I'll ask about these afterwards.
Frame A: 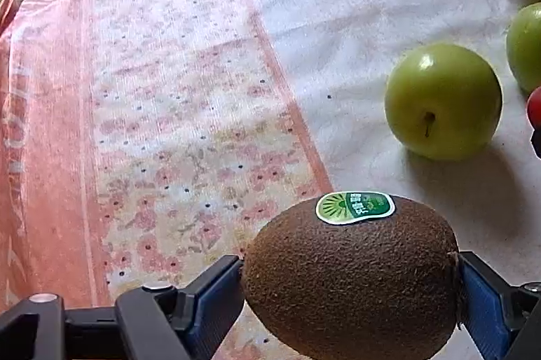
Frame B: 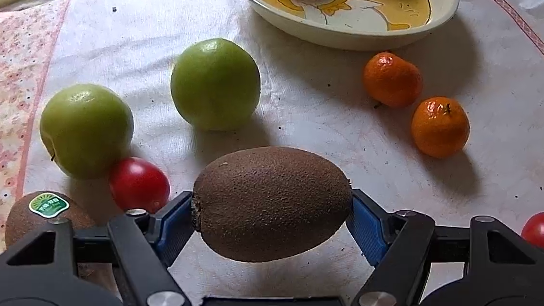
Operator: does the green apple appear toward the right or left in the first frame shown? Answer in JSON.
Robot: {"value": "right"}
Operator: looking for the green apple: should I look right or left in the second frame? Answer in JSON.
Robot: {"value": "left"}
